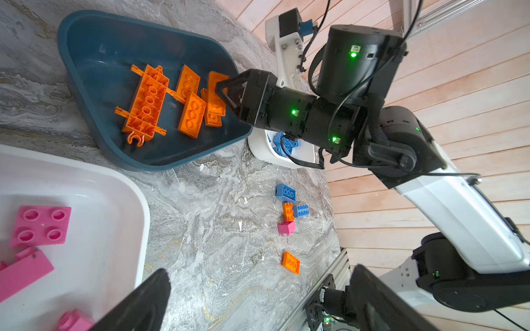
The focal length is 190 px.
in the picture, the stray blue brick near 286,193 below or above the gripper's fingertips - Above
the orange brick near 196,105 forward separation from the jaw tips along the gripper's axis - 267 millimetres
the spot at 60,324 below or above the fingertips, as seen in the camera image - Below
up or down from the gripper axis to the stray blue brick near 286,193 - Down
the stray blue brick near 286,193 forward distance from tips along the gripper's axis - 342 millimetres
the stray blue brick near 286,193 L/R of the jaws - Right
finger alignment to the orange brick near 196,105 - Left 103 millimetres and up 40 millimetres
